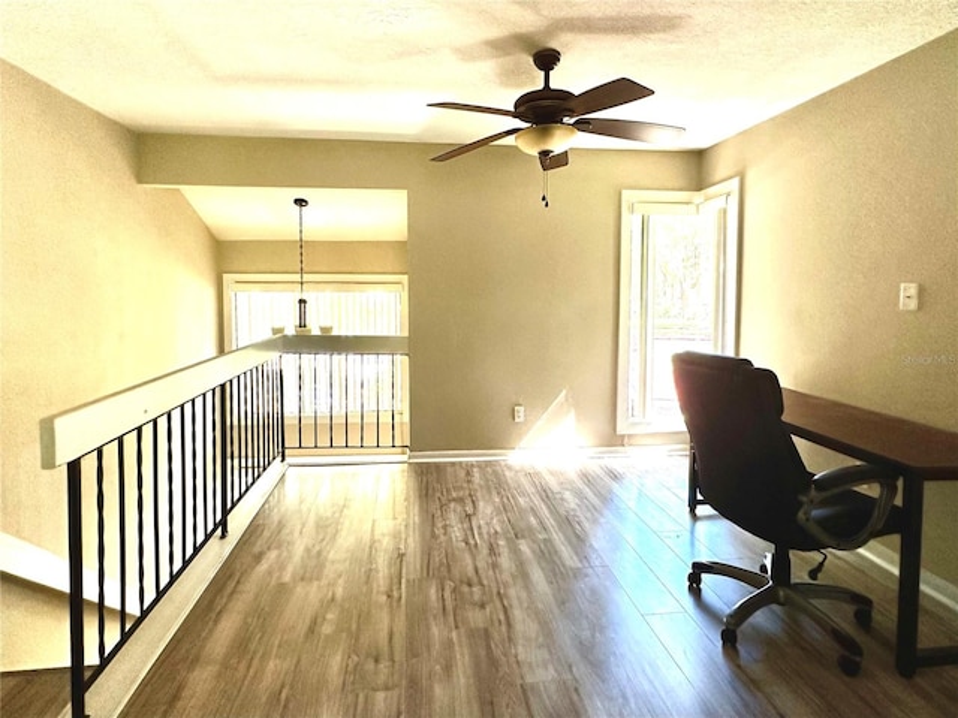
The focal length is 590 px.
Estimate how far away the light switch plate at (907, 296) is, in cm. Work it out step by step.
Endpoints: (908, 282), (908, 311)
Actual size: about 13.3 cm
Size in pixels = 311 - 282 = 29 px
Depth = focal length * actual size / size in pixels = 590 * 13.3 / 29 = 270.6 cm
